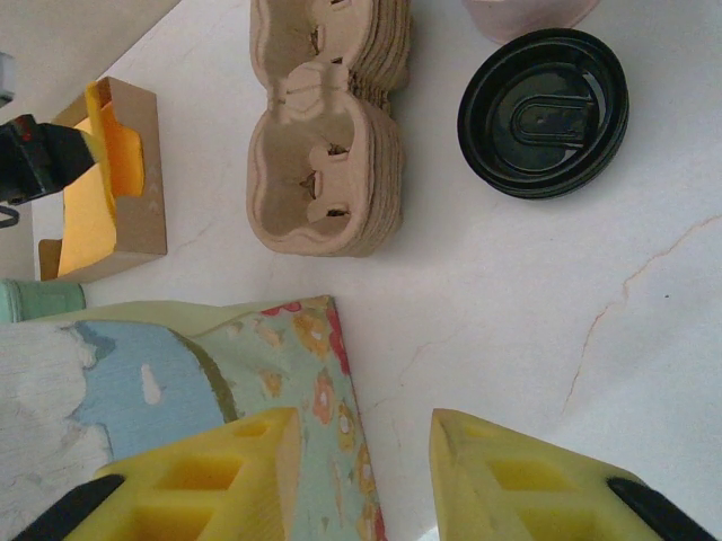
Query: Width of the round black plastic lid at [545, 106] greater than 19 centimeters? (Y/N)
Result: N
